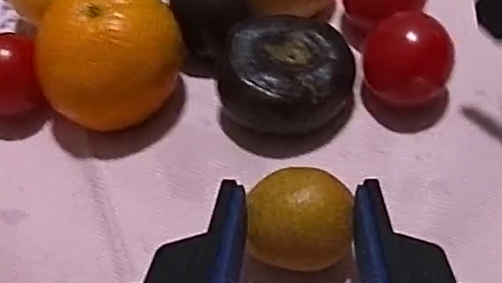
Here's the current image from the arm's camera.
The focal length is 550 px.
which nearer the small brown-yellow fruit seen at (297,210) or the red tomato seen at (406,60): The small brown-yellow fruit.
width (the red tomato seen at (406,60)): 0.028 meters.
the small brown-yellow fruit seen at (297,210) to the red tomato seen at (406,60) dist: 0.062 meters.
